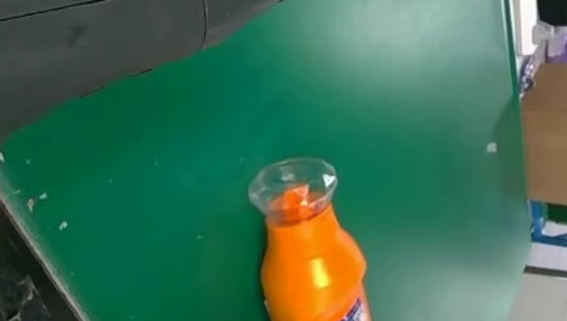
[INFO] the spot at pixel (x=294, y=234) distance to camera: 392 mm
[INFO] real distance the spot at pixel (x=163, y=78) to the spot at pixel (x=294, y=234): 134 mm
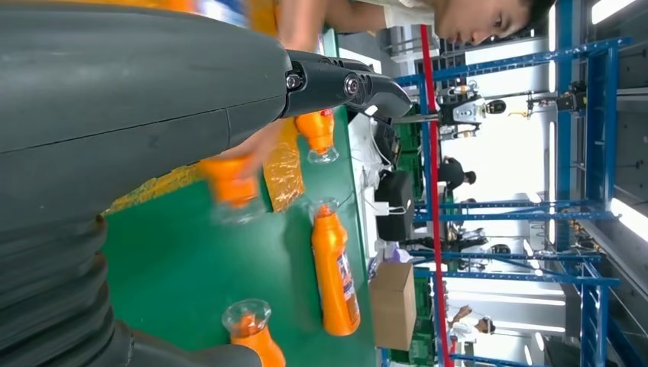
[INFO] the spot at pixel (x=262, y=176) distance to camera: 544 mm
